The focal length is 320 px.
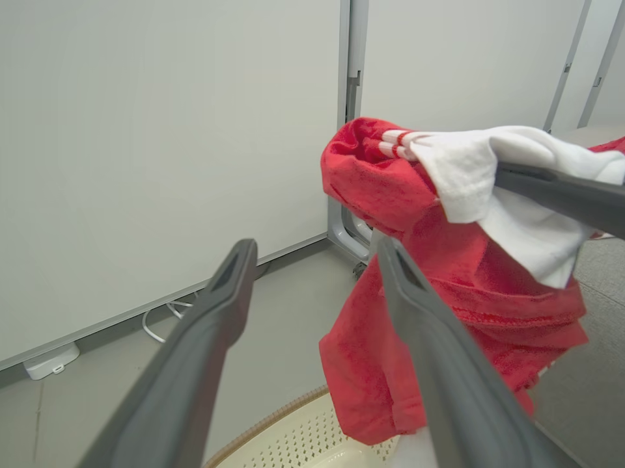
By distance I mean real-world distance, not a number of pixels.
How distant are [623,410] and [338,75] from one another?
0.737 m

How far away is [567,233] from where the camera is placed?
5.08 inches

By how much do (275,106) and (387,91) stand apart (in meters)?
0.324

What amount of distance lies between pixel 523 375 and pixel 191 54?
0.623 meters

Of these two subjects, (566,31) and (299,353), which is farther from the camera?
(566,31)

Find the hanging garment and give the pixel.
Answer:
(455, 302)

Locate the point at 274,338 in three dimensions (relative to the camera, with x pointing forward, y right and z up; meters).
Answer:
(0.718, -0.083, -0.233)

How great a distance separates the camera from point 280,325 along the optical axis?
0.749m

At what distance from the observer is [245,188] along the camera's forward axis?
713 millimetres

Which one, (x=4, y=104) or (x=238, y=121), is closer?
(x=4, y=104)

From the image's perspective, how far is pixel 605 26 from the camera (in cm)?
102.5

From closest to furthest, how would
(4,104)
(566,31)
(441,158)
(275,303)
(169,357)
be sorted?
(169,357) < (441,158) < (4,104) < (275,303) < (566,31)

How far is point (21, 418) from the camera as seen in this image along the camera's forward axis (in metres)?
0.577

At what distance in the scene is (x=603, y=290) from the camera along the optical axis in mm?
336

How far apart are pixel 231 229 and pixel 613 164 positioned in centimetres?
69.3

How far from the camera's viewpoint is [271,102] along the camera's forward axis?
0.655 meters

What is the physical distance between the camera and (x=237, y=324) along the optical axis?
88 mm

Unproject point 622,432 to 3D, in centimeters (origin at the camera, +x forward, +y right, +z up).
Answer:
(32.0, 34.1, -22.1)
